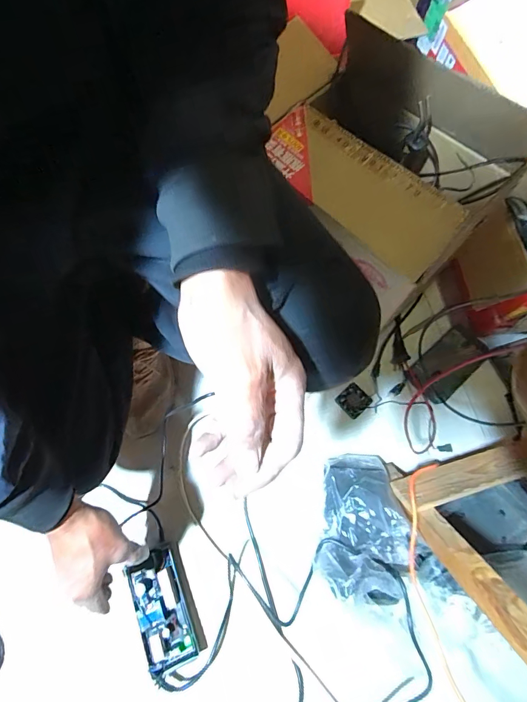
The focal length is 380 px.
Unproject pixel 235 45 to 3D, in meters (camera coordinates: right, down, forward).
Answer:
(-0.020, -0.214, 0.248)

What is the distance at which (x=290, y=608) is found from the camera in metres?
0.602

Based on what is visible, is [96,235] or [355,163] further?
[355,163]

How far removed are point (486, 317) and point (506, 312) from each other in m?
0.051

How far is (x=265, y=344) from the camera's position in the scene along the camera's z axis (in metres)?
0.238

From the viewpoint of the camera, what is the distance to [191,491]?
2.152 ft

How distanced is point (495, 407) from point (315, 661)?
0.506 meters

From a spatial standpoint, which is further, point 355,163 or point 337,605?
point 337,605

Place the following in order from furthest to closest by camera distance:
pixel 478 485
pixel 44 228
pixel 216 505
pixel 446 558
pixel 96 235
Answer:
pixel 216 505
pixel 478 485
pixel 446 558
pixel 96 235
pixel 44 228

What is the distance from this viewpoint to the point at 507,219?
61.6cm

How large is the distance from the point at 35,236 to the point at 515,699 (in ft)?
2.803

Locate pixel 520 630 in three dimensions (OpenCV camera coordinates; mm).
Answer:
(247, 269, 407)

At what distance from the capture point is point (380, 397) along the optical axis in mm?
716

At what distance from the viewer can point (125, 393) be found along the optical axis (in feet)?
1.715

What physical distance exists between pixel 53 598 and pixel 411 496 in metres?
0.596

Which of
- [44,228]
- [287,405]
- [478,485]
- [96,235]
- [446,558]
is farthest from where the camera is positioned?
[478,485]

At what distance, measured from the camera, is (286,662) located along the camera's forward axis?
0.590m

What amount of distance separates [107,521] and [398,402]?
51.1 centimetres

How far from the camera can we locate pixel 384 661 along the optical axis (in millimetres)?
566

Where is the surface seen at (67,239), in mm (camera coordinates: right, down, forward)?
(-195, -112, 358)

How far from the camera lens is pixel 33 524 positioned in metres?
0.363

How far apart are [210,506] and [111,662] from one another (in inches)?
10.50
